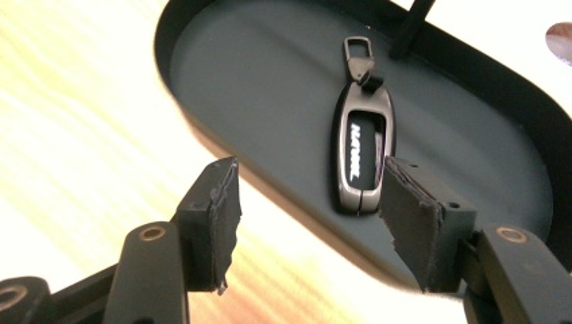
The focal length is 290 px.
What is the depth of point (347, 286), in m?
0.17
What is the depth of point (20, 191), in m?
0.19
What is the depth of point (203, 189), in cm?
7.9
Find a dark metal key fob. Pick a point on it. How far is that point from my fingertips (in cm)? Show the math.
Where the fingertips would meet: pixel (308, 184), depth ≈ 11.2 cm
Dark metal key fob: pixel (364, 123), depth ≈ 19.5 cm
Ahead = object depth - fingertip depth = 19.5 - 11.2 = 8.3 cm
Right of the fingertips ≈ 4.4 cm
Down from the fingertips ≈ -3.4 cm
Total distance = √(ahead² + right² + down²) = √(8.3² + 4.4² + (-3.4)²) = 10.0 cm
